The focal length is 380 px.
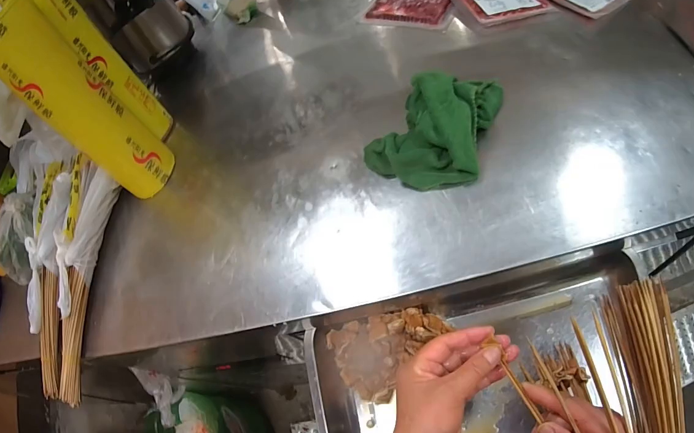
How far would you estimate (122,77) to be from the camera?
0.48 meters

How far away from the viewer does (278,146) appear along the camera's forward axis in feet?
1.58

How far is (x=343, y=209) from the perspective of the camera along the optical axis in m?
0.41

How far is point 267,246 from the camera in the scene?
0.42 m

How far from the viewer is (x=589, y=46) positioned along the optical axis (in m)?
0.42

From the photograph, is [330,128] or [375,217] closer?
[375,217]

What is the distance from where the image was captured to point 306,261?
15.41 inches

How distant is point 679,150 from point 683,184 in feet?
0.18

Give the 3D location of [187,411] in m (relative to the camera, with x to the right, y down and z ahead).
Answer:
(-0.444, 0.496, 0.842)

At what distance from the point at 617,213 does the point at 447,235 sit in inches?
7.11

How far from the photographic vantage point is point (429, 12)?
1.750 feet

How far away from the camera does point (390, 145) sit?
381 millimetres

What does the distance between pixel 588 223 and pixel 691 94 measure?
0.31 metres

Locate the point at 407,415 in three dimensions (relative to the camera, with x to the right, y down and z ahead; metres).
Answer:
(0.043, 0.154, 0.261)

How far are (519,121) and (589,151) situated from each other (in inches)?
3.47

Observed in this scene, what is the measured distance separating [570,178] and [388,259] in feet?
0.68

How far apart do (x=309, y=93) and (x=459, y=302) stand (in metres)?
0.34

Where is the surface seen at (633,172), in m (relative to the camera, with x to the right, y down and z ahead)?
(0.305, -0.056, 0.322)

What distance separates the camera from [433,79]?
37.2 cm
